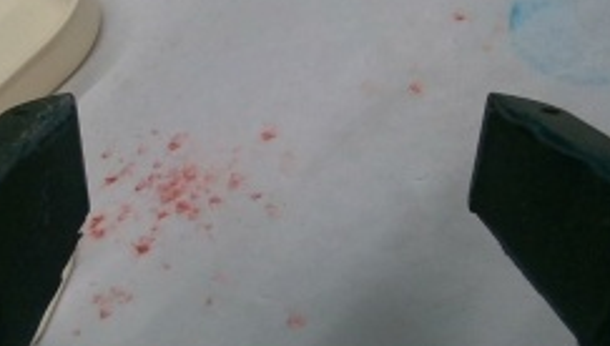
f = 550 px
Input: Range to point (x=257, y=151)?
Options: 6.7 centimetres | 10.6 centimetres | 16.6 centimetres | 26.1 centimetres
Output: 16.6 centimetres
Input: At what distance from the camera does point (x=101, y=106) appear?
Options: 37.3 centimetres | 134.8 centimetres | 19.6 centimetres | 70.9 centimetres
Output: 19.6 centimetres
Input: For this image, determine the depth of point (x=307, y=83).
Options: 17.5 centimetres | 8.4 centimetres | 36.4 centimetres
Output: 17.5 centimetres
Input: Depth comparison between point (x=302, y=139) and point (x=299, y=21): which is farther?
Options: point (x=302, y=139) | point (x=299, y=21)
Output: point (x=299, y=21)
Input: Tell me the distance from the camera to point (x=71, y=126).
Options: 44.1 centimetres | 10.0 centimetres | 21.0 centimetres | 4.8 centimetres
Output: 10.0 centimetres
Input: What's the z-distance of point (x=161, y=131) from the camera?
Options: 35.4 centimetres | 18.1 centimetres
Output: 18.1 centimetres
